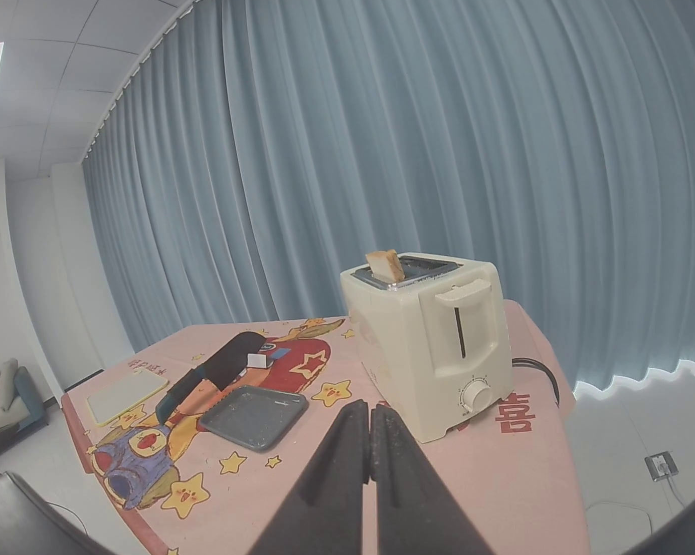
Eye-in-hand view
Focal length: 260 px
How far would I have to move to get from the toaster at (422, 338) to the point at (203, 488) in a straight line? (in cm) Answer: approx. 29.9 centimetres
Which has the larger distance to the camera, the point at (203, 423) or the point at (552, 383)? Answer: the point at (203, 423)
Figure out whether the point at (245, 173) or the toaster at (422, 338) is nearer the camera. Answer: the toaster at (422, 338)
